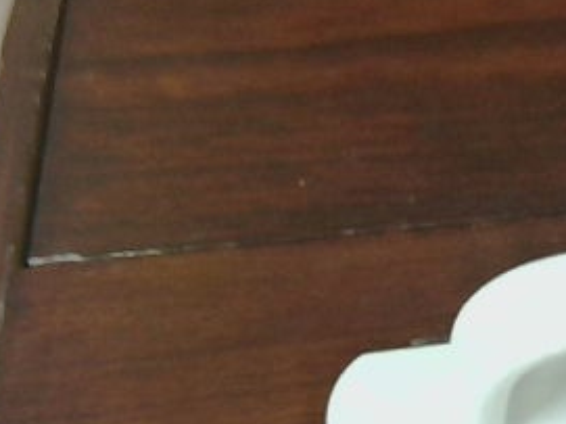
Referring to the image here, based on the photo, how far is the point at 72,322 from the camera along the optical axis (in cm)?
19.0

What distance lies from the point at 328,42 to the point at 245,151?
0.041 meters

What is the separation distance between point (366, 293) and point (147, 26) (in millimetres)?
102

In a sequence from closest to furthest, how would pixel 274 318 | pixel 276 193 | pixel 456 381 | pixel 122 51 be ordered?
pixel 456 381
pixel 274 318
pixel 276 193
pixel 122 51

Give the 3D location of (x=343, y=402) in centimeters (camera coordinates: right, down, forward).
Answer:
(1.0, 3.2, 16.4)

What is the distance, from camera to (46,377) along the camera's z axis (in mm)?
182

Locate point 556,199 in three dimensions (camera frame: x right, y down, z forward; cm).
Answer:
(5.7, -0.3, 19.9)

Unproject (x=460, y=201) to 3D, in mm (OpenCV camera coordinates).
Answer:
(37, -2, 202)

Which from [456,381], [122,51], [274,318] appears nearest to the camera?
[456,381]

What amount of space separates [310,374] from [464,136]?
0.230ft

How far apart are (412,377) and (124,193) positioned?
8.1cm

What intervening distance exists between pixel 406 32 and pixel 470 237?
6.9 centimetres

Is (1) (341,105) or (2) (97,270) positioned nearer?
(2) (97,270)

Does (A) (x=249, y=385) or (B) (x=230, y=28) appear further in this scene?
(B) (x=230, y=28)

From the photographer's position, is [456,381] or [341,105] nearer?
[456,381]

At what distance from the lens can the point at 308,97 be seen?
22.8 cm

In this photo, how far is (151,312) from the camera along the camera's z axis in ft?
0.623

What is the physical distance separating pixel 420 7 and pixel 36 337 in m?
0.126

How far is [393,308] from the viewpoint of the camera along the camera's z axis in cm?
18.4

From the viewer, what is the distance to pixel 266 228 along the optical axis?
0.202 m

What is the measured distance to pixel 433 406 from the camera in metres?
0.160

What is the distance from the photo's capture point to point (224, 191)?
0.691ft

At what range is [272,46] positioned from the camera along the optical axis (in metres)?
0.242
